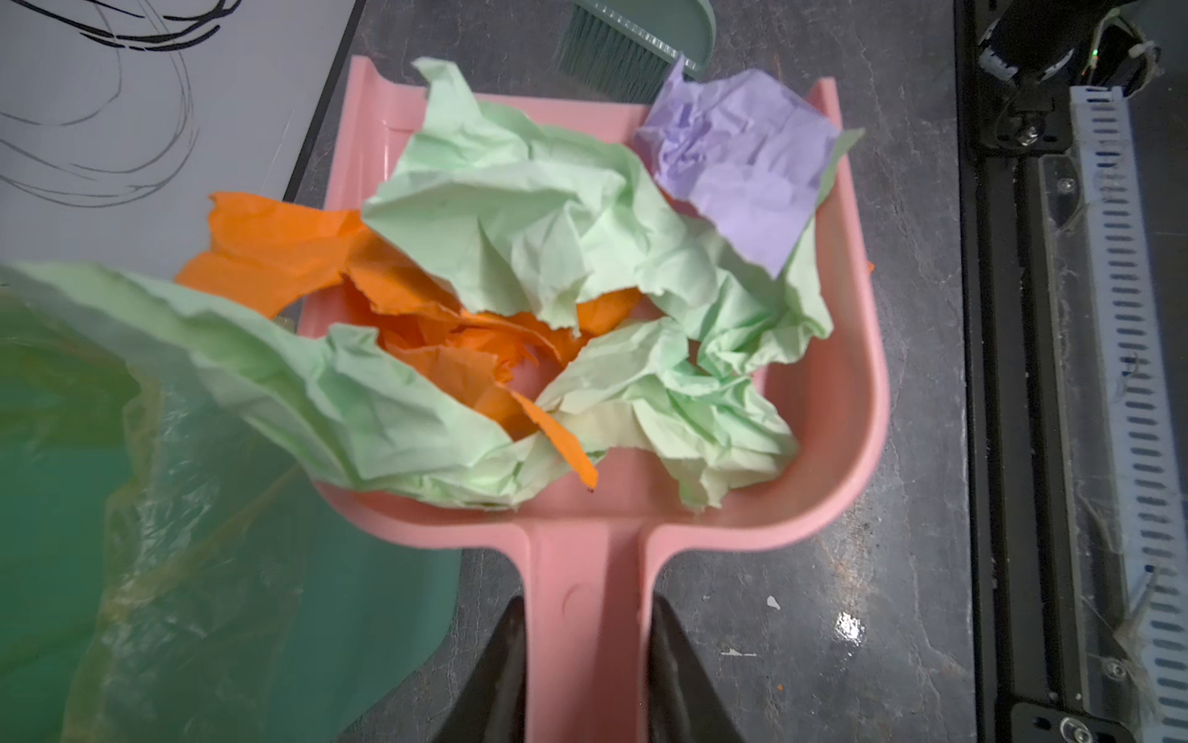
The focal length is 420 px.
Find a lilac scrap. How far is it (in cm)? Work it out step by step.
Pixel: (732, 140)
Edge pixels: (655, 103), (815, 204)
Span in the image = √((815 − 655)² + (204 − 103)²) = 189 px
True span ≈ 5.2 cm
Distance = focal length × true span ÷ span in the image = 420 × 5.2 ÷ 189 = 11.6 cm
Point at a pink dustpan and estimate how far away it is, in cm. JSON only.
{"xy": [588, 545], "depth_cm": 8.2}
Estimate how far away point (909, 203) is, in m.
0.381
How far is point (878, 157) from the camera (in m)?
0.396
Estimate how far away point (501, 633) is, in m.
0.079
